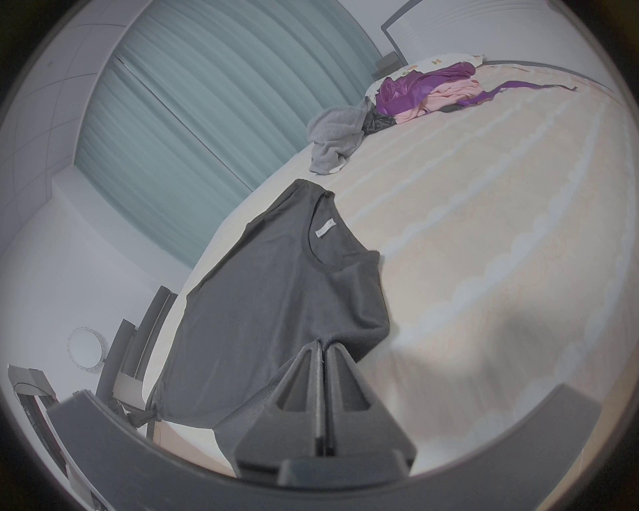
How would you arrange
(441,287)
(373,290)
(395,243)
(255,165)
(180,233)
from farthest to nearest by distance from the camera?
1. (180,233)
2. (255,165)
3. (395,243)
4. (373,290)
5. (441,287)

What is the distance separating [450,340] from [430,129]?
347mm

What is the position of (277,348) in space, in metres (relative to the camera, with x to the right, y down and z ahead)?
(-0.041, 0.091, 0.155)

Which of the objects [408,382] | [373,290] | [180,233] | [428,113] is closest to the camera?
[408,382]

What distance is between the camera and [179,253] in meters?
2.05

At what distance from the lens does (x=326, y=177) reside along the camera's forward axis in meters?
0.38

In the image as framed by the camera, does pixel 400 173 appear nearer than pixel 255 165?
Yes

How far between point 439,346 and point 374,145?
0.40 m

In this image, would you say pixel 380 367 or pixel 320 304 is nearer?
pixel 380 367

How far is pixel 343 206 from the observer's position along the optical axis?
10.06 inches

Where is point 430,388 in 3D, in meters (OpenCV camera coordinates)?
(0.066, 0.078, 0.075)

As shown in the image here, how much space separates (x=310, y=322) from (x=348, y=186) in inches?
9.17

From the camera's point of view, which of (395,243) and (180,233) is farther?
(180,233)

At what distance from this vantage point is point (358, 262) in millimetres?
150

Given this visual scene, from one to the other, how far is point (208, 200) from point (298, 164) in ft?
4.51

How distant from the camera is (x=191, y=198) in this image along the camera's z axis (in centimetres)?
157.0

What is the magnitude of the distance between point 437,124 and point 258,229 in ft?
1.49

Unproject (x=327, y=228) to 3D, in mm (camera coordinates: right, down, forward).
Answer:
(13, -37, 236)

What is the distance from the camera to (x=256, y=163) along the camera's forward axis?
1421mm

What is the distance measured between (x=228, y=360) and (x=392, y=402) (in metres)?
0.21

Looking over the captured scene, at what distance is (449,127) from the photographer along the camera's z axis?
20.6 centimetres

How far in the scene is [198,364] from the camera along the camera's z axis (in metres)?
0.23

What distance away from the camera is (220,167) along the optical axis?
140.6 centimetres
